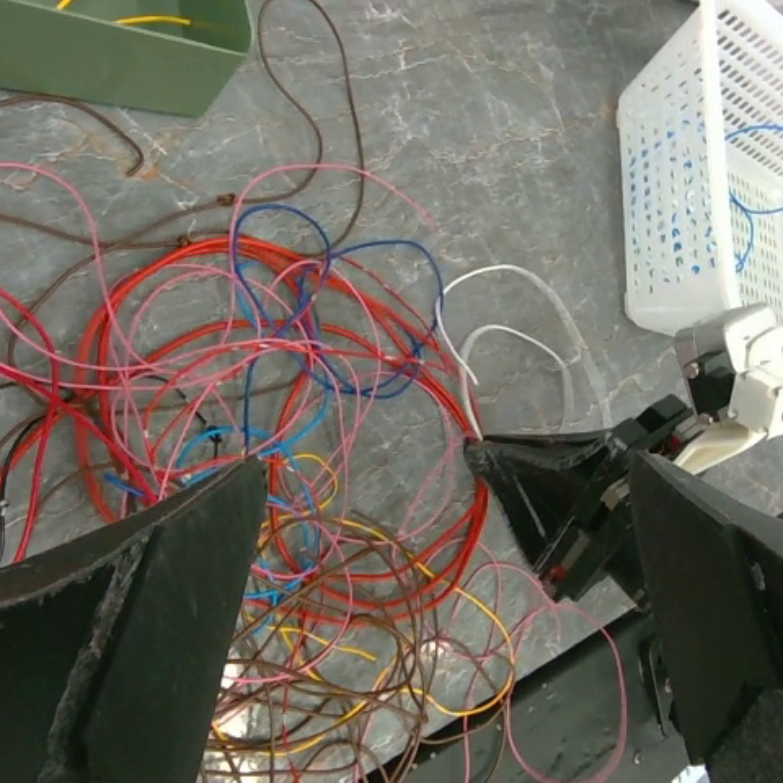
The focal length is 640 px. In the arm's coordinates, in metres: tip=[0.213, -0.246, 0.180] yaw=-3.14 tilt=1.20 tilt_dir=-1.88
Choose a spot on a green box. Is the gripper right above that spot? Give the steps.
Green box: pixel (17, 44)
Spot straight below the gripper: (210, 501)
Offset right in the image ≈ -0.092 m
Offset up in the image ≈ 0.154 m
Image right, in the arm's axes = (cos(yaw), sin(yaw)) = (cos(-3.14), sin(-3.14)) = (-1.000, -0.002)
Image up, in the arm's axes = (-sin(yaw), cos(yaw)) = (0.002, -1.000)
Move = offset right * image right + offset up * image up = -0.092 * (-1.000, -0.002) + 0.154 * (0.002, -1.000) = (0.092, -0.154) m
Target = tip + move = (0.213, -0.246) + (0.092, -0.154) = (0.305, -0.400) m
Distance to move = sqrt(0.092^2 + (-0.154)^2) = 0.179 m
Lined up (within 0.02 m)? 0.179 >= 0.02, so no
